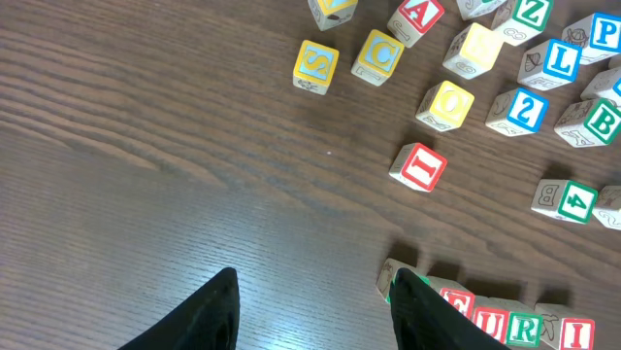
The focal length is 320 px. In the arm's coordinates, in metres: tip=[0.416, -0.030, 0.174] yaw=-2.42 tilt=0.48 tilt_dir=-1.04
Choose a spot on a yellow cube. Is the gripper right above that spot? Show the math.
Yellow cube: pixel (317, 57)
Spot straight below the gripper: (291, 216)
Error right in the image ≈ 0.018 m
Error up in the image ≈ 0.127 m
Image right, in the arm's axes = (cos(yaw), sin(yaw)) = (cos(-2.42), sin(-2.42)) = (-0.751, -0.661)
Image up, in the arm's axes = (-sin(yaw), cos(yaw)) = (0.661, -0.751)
Move = error right × image right + error up × image up = 0.018 × (-0.751, -0.661) + 0.127 × (0.661, -0.751) = (0.070, -0.107) m
New position = tip + move = (0.416, -0.030) + (0.070, -0.107) = (0.486, -0.137) m
Length of the move = √(0.070² + (-0.107)²) = 0.128 m
Lined up (within 0.02 m)? 0.128 ≥ 0.02, so no
